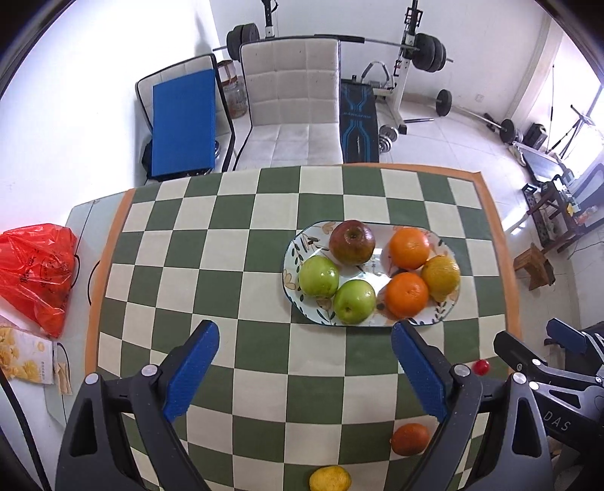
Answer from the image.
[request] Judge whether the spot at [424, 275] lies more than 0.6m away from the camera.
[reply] no
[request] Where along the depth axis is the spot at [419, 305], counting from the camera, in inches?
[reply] 10.7in
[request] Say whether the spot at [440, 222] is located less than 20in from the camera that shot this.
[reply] yes
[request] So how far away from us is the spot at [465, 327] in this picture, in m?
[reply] 0.300m
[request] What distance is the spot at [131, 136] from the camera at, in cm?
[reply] 70.5cm
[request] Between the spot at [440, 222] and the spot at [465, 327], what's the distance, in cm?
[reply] 19.6cm
